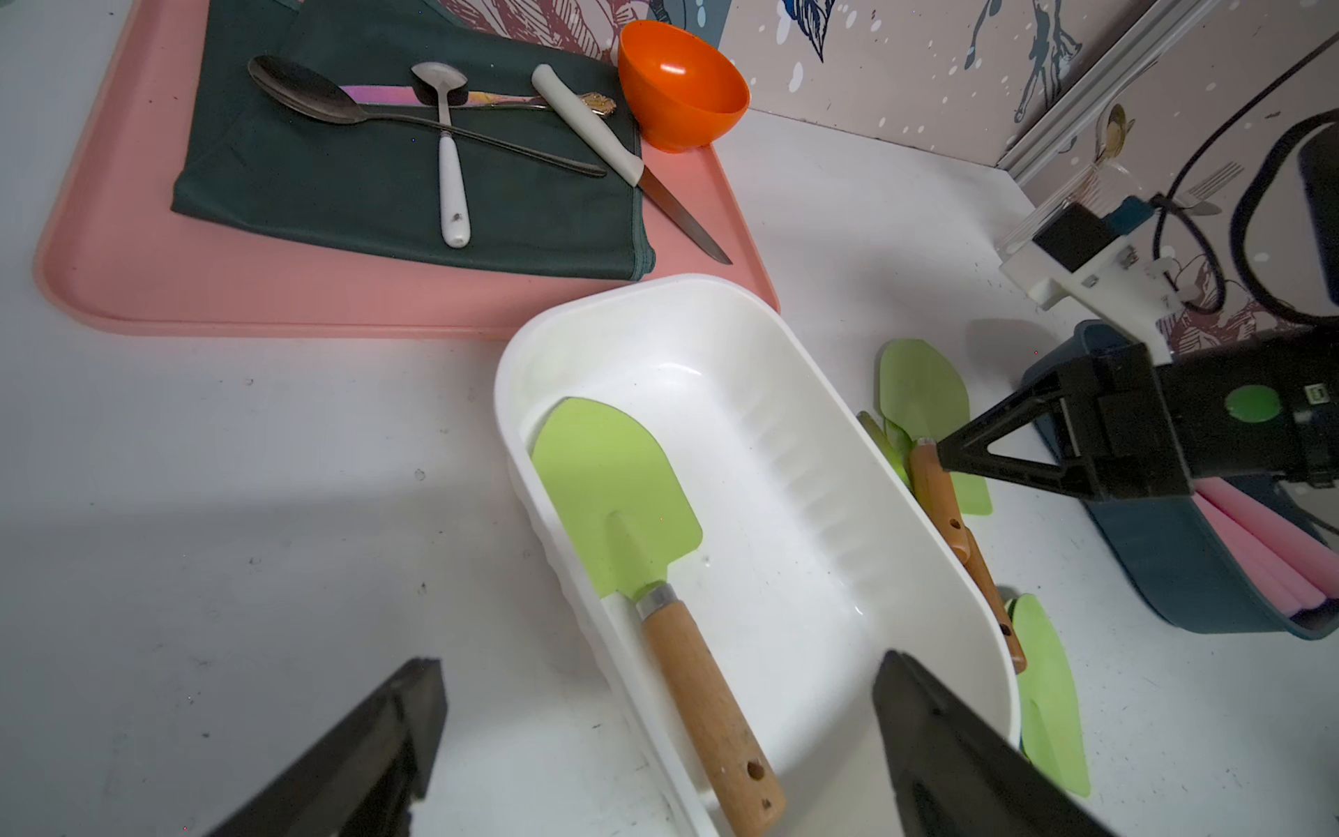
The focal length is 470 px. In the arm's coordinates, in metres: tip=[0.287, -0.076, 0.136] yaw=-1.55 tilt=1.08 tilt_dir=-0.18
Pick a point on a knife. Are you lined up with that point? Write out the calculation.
Knife: pixel (560, 97)
Where the gripper would land if lowered straight down: (555, 706)
Error right in the image ≈ -0.047 m
Error up in the image ≈ 0.371 m
Image right, in the arm's axes = (cos(yaw), sin(yaw)) = (cos(-1.55), sin(-1.55)) = (0.021, -1.000)
Image up, in the arm's axes = (-sin(yaw), cos(yaw)) = (1.000, 0.021)
Move = error right × image right + error up × image up = -0.047 × (0.021, -1.000) + 0.371 × (1.000, 0.021) = (0.370, 0.055) m
Goal = tip + move = (0.287, -0.076) + (0.370, 0.055) = (0.657, -0.021) m
Length of the move = √(0.370² + 0.055²) = 0.374 m
Lined up (within 0.02 m)? 0.374 ≥ 0.02, so no
